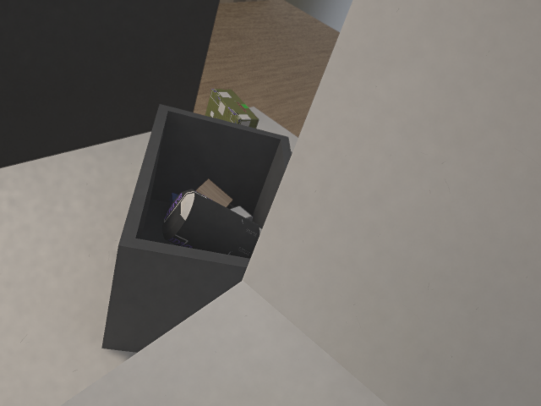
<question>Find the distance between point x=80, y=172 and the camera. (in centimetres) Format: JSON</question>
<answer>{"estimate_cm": 78.7}</answer>
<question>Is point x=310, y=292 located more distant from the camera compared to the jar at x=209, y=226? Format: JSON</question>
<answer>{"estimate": false}</answer>
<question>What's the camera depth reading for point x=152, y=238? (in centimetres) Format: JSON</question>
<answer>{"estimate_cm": 71.5}</answer>
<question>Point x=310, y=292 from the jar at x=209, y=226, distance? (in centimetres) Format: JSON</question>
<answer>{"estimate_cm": 26.1}</answer>
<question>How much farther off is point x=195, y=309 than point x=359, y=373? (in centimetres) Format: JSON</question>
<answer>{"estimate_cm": 23.0}</answer>
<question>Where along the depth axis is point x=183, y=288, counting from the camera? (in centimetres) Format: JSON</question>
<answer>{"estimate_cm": 50.2}</answer>
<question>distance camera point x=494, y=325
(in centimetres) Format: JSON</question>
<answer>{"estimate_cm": 22.8}</answer>
